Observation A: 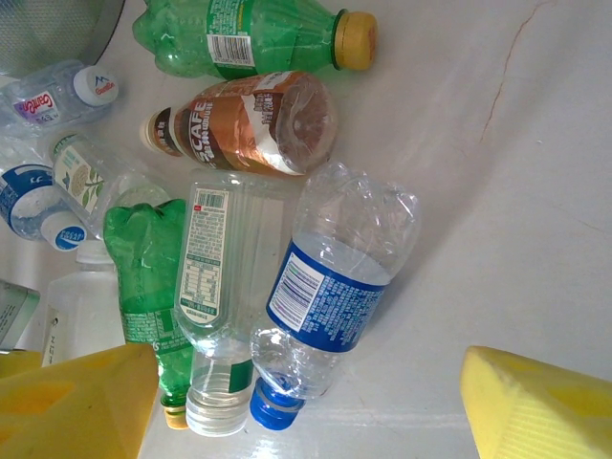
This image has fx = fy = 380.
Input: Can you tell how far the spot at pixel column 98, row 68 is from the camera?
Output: Around 328mm.
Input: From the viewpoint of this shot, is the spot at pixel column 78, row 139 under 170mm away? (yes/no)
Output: No.
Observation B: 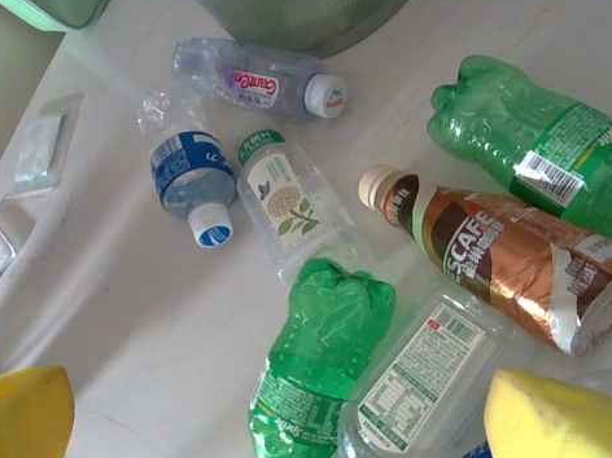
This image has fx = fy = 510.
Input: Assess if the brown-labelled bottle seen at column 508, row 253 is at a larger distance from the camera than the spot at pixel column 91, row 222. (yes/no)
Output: No.
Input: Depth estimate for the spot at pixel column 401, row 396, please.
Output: Around 258mm.
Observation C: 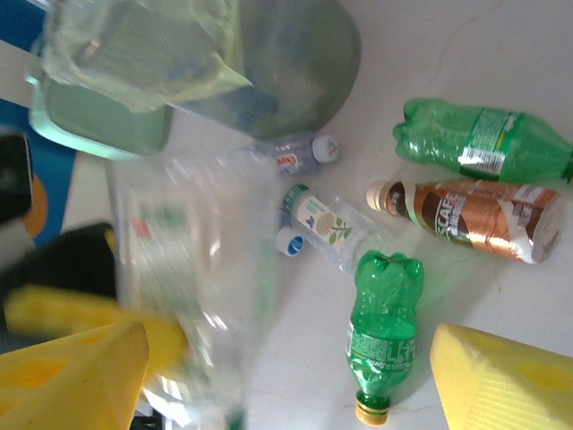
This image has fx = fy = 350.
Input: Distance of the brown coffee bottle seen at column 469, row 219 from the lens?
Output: Around 275mm.
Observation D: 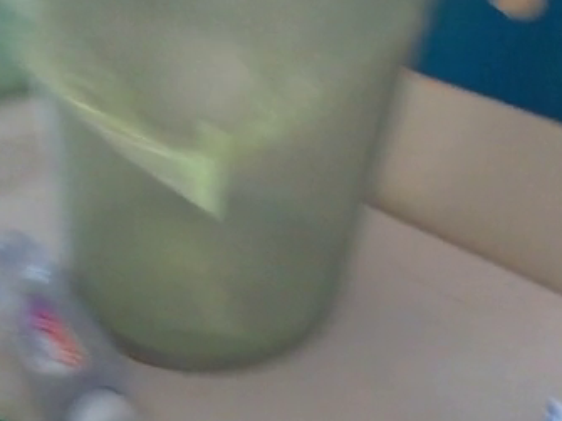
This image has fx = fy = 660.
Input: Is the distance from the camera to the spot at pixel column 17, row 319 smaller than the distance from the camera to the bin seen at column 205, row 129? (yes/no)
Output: No.
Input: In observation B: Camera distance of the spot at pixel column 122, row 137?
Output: Around 541mm.
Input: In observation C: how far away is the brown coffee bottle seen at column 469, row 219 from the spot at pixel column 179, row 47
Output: Around 281mm.
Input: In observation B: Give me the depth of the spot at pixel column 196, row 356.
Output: Around 396mm.
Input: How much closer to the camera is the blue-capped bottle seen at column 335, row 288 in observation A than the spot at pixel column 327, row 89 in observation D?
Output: 137mm.
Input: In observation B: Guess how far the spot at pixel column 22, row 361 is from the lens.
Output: Around 492mm.
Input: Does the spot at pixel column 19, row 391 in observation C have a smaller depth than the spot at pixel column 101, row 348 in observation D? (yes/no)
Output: Yes.
